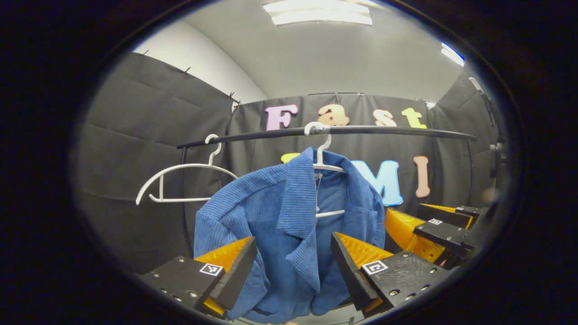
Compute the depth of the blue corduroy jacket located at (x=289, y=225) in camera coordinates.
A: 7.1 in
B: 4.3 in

A: 7.1 in

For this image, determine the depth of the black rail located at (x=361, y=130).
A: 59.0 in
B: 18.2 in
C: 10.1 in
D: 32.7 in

C: 10.1 in

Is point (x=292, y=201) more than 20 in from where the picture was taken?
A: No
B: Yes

A: No

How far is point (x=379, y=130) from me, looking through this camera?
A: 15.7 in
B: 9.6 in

B: 9.6 in

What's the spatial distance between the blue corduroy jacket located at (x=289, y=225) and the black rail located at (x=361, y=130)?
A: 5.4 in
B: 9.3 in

B: 9.3 in

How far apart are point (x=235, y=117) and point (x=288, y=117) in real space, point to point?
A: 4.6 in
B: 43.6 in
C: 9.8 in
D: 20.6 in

D: 20.6 in

